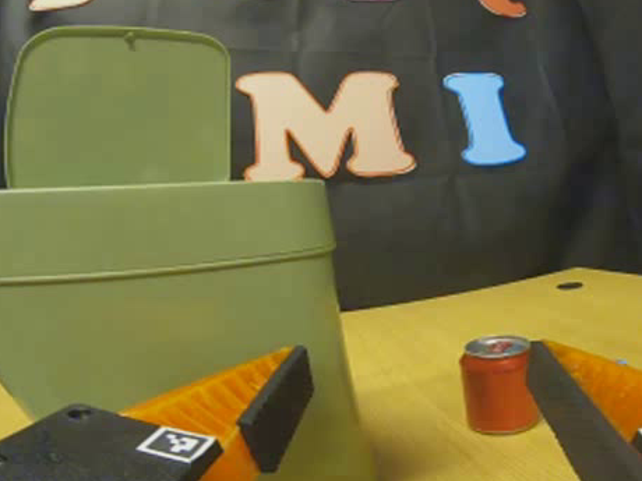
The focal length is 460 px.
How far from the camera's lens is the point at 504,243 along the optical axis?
3.228 feet

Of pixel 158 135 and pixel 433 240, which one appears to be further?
pixel 433 240

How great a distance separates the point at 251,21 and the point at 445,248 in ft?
2.529

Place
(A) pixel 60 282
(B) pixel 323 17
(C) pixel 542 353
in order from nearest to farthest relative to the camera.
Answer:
(C) pixel 542 353, (A) pixel 60 282, (B) pixel 323 17

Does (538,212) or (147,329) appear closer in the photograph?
(147,329)

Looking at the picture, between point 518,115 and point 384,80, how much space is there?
1.161 feet

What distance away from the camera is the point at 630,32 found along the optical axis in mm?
785

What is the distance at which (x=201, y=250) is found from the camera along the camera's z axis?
197 millimetres

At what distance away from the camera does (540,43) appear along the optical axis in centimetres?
94.5

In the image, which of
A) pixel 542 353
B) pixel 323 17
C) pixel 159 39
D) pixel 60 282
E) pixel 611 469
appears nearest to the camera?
pixel 611 469

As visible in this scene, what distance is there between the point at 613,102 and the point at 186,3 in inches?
45.57

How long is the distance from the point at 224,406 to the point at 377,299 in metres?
0.882

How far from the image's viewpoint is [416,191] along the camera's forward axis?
3.159ft

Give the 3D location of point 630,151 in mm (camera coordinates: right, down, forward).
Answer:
(781, -241, 890)

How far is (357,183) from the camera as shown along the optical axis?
0.944m

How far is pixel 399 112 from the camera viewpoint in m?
0.956

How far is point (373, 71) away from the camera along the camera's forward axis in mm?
951

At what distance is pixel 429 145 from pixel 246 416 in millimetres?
942

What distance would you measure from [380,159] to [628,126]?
65.9cm

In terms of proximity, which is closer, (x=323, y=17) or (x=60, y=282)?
(x=60, y=282)

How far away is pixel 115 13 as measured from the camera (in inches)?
33.65

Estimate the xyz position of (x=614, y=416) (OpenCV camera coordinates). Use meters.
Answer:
(0.070, 0.055, 0.085)

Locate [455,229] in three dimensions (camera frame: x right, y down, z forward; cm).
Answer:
(30.9, -2.6, 97.6)
